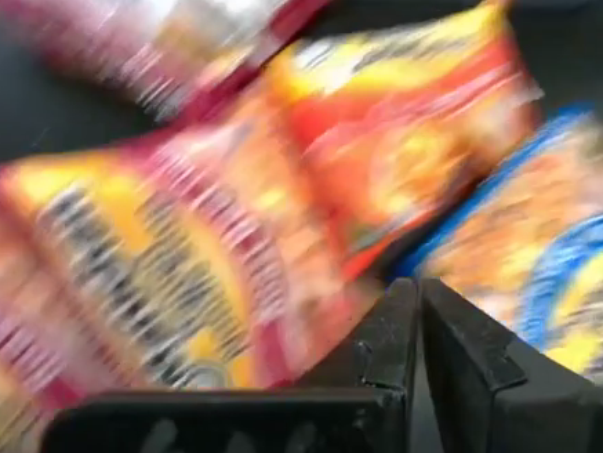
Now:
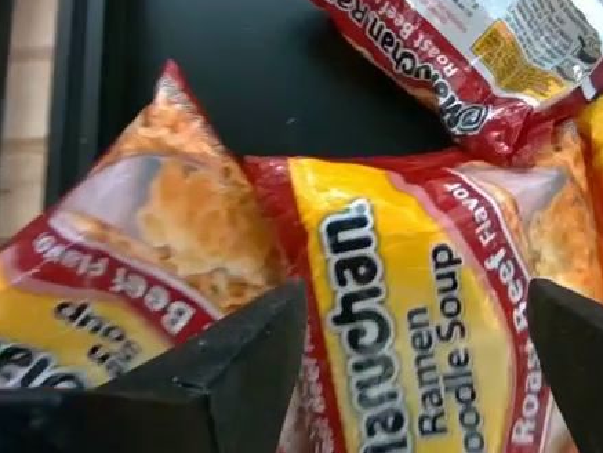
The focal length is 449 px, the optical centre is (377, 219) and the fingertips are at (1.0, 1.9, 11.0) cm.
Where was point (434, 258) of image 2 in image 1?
[147, 208]
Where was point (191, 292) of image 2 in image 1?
out of view
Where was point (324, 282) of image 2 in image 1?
[62, 251]
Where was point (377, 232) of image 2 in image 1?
[102, 198]
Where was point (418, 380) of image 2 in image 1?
[173, 297]
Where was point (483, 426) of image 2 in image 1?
[234, 306]
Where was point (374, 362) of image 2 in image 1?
[127, 296]
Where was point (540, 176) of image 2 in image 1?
[231, 126]
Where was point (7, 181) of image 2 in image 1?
out of view
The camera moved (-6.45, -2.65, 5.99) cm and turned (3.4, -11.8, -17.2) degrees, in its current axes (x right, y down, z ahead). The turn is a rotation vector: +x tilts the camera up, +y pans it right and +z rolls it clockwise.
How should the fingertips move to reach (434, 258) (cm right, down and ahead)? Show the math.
In image 1: (147, 208)
Lens distortion: small
Without the rotation = (147, 208) rotated by (-3.4, 11.8, 17.2) degrees = (262, 185)
Shift in x = 262 - 434 = -172 px
Pixels from centre = 262 - 377 = -115 px
Depth = (focal length * move right - pixels from centre * move ahead) / shift = (449 * (-6.45) - (-115) * 5.99) / (-172) = (-2896.05 - (-688.85)) / (-172) = -2207.2 / (-172) = 12.8 cm
Right of the camera = (x - centre x) * depth / focal length = (434 - 377) * 12.8 / 449 = 1.6 cm
Down from the camera = (y - centre y) * depth / focal length = (258 - 219) * 12.8 / 449 = 1.1 cm
Offset = (right, down, depth) - fingertips = (1.6, 1.1, 12.8) - (1.0, 1.9, 11.0) = (0.6, -0.8, 1.8) cm
Would the fingertips close on that exact spot? no
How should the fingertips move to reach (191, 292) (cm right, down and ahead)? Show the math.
In image 1: out of view, so can't triangulate
Depth by eye ~ 13.5 cm
Right of the camera = (x - centre x) * depth / focal length = (191 - 377) * 13.5 / 449 = -5.6 cm
Down from the camera = (y - centre y) * depth / focal length = (292 - 219) * 13.5 / 449 = 2.2 cm
Offset = (right, down, depth) - fingertips = (-5.6, 2.2, 13.5) - (1.0, 1.9, 11.0) = (-6.6, 0.3, 2.5) cm
Would the fingertips close on that exact spot? no
